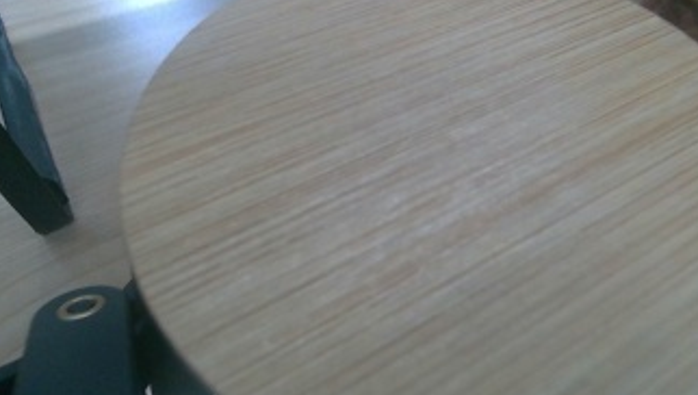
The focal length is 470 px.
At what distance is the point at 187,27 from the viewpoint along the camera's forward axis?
28.3 cm

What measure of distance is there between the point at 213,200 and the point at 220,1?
293 mm

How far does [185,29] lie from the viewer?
282 mm

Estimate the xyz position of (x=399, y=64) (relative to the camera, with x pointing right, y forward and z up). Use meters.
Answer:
(0.007, 0.064, 0.018)

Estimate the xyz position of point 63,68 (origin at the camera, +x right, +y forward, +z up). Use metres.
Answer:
(-0.154, 0.257, 0.070)

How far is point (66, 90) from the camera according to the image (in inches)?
9.64

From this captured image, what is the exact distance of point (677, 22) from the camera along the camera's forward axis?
0.18 m

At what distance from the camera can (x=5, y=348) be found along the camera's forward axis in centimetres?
15.8

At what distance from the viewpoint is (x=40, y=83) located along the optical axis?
0.817 feet

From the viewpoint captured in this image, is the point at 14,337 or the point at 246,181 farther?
the point at 14,337

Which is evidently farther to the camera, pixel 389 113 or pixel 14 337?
pixel 14 337

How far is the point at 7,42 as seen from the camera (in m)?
0.27

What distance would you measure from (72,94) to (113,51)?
0.04 metres

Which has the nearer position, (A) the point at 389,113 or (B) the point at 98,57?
(A) the point at 389,113

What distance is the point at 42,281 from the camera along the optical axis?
17.4cm
